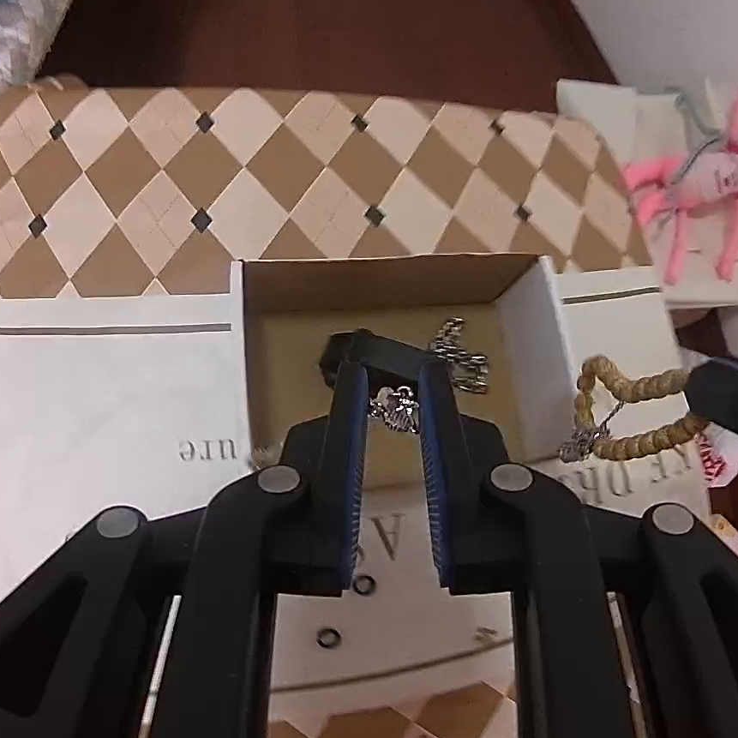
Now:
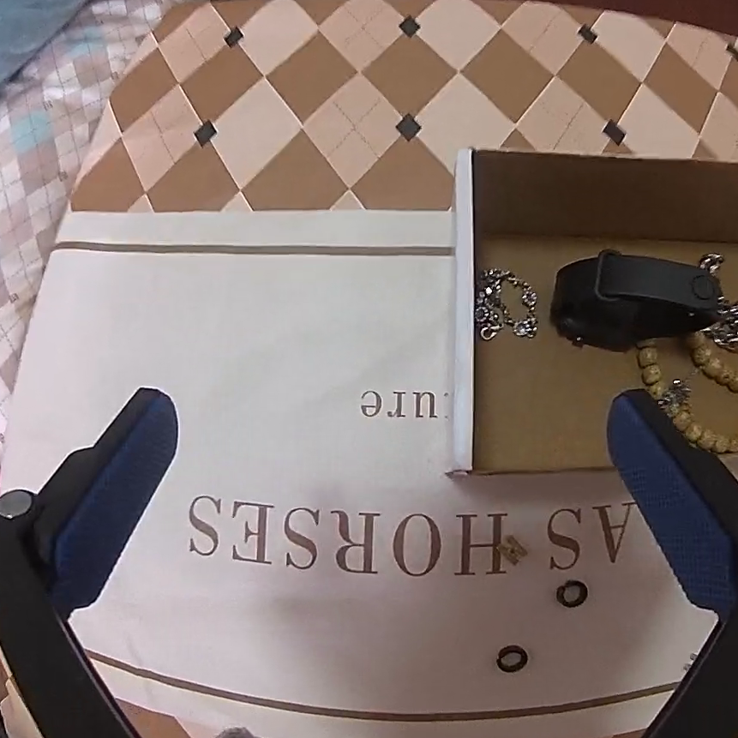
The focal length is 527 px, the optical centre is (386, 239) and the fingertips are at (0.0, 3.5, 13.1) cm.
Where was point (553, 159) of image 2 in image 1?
[306, 265]
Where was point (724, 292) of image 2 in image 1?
[466, 347]
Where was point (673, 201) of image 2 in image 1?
[416, 281]
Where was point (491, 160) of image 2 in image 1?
[257, 269]
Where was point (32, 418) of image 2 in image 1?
out of view
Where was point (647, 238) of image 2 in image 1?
[400, 308]
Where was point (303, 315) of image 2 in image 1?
[127, 383]
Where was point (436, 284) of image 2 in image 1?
[228, 354]
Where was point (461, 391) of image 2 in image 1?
[243, 441]
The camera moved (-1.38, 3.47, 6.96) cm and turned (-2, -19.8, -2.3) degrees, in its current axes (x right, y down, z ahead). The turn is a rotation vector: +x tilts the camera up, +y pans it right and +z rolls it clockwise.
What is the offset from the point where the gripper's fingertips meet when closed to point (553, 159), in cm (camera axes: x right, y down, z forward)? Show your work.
In image 1: (306, 265)
Lens distortion: small
Corrected for the turn = (306, 265) rotated by (2, 19.8, 2.3) degrees = (489, 247)
Disparity in y = 247 - 159 = 88 px
Pixels from centre = 247 - 239 = 8 px
Depth = (focal length * move down - pixels from centre * move ahead) / disparity = (527 * 3.47 - 8 * 6.96) / 88 = (1828.69 - 55.68) / 88 = 1773.01 / 88 = 20.1 cm
Right of the camera: about 6.6 cm
Down from the camera: about -3.2 cm
Offset = (right, down, depth) - fingertips = (6.6, -3.2, 20.1) - (0.0, 3.5, 13.1) = (6.6, -6.7, 7.0) cm
Between the fingers? no
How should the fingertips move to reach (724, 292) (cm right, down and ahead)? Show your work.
In image 1: (466, 347)
Lens distortion: too large to triangulate
Depth by eye: about 23.3 cm
Right of the camera: about 17.6 cm
Down from the camera: about 2.8 cm
Offset = (right, down, depth) - fingertips = (17.6, 2.8, 23.3) - (0.0, 3.5, 13.1) = (17.6, -0.7, 10.2) cm
Between the fingers? no
